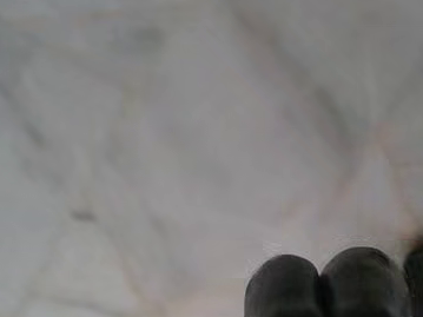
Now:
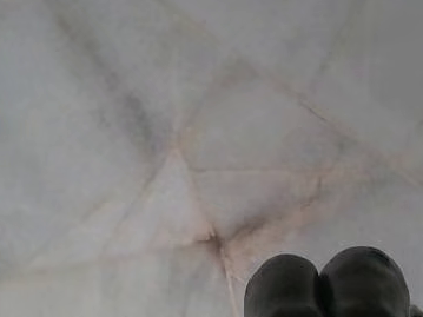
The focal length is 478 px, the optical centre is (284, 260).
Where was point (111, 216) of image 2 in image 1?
[305, 220]
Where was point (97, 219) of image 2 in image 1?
[290, 225]
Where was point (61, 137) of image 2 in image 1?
[247, 141]
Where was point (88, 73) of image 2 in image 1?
[274, 72]
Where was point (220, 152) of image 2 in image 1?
out of view
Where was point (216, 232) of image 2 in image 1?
[422, 230]
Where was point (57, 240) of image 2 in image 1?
[246, 251]
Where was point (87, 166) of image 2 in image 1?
[277, 170]
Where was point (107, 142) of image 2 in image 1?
[298, 142]
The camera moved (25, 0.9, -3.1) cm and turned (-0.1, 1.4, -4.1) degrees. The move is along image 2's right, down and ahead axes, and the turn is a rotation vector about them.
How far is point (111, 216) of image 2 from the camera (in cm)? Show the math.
Match in image 1: (305, 220)
Lens distortion: small
With the camera's turn undone = (305, 220) rotated by (0.1, -1.4, 4.1) degrees = (296, 220)
Shift in x = 296 − 111 = 185 px
Pixels from centre = 296 − 284 = 12 px
Depth = (focal length × move right − pixels from centre × move ahead) ÷ shift = (478 × 25 − 12 × (-3.1)) ÷ 185 = (11950 − (-37.2)) ÷ 185 = 11987.2 ÷ 185 = 64.8 cm
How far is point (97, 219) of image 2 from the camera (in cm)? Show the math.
Match in image 1: (290, 225)
Lens distortion: small
With the camera's turn undone = (290, 225) rotated by (0.1, -1.4, 4.1) degrees = (281, 224)
Shift in x = 281 − 97 = 184 px
Pixels from centre = 281 − 284 = -3 px
Depth = (focal length × move right − pixels from centre × move ahead) ÷ shift = (478 × 25 − (-3) × (-3.1)) ÷ 184 = (11950 − 9.3) ÷ 184 = 11940.7 ÷ 184 = 64.9 cm
